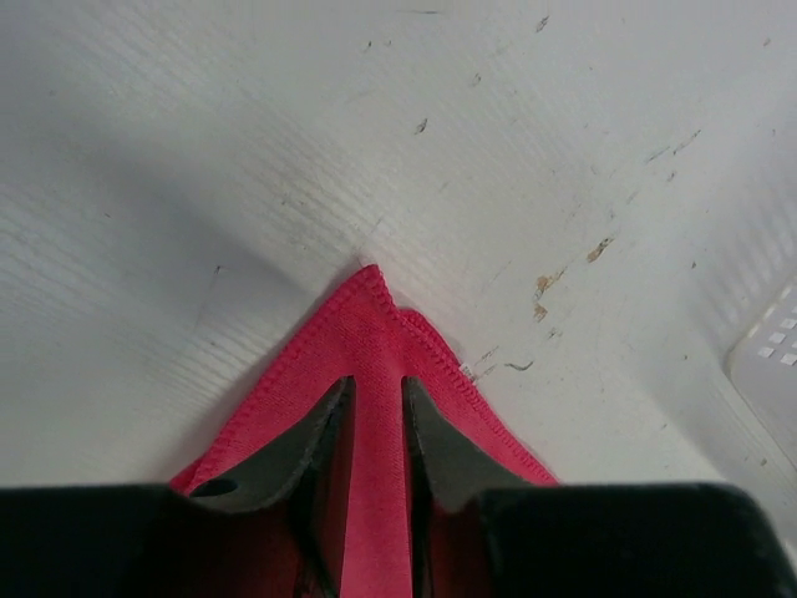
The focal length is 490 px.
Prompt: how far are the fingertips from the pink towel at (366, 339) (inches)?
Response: 1.8 inches.

